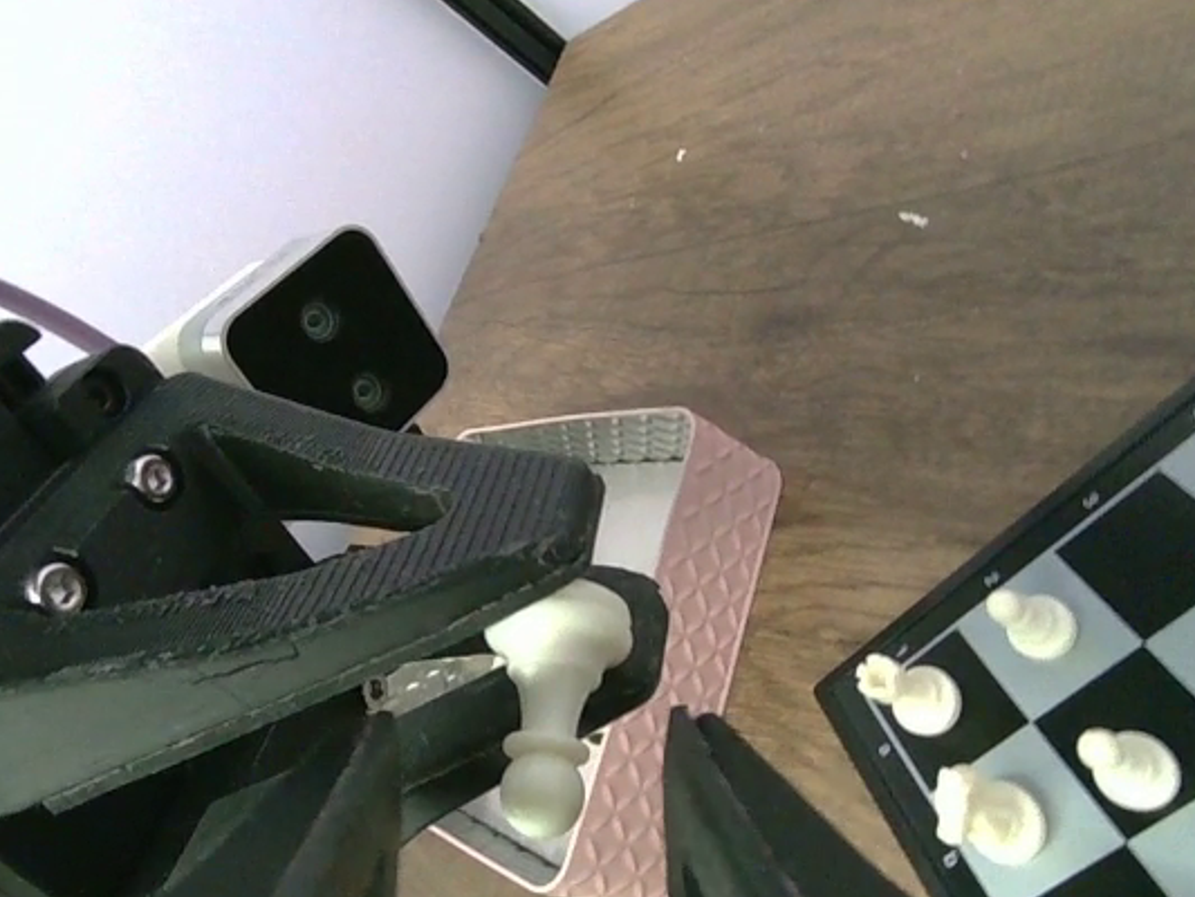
Q: Is the width of the small cream-white pawn located at <1041, 624> above 32mm? Yes or no?
A: No.
Q: To pick up the white pawn located at <927, 698>, how wide is it across, in mm? Leave out the unit.
A: 16
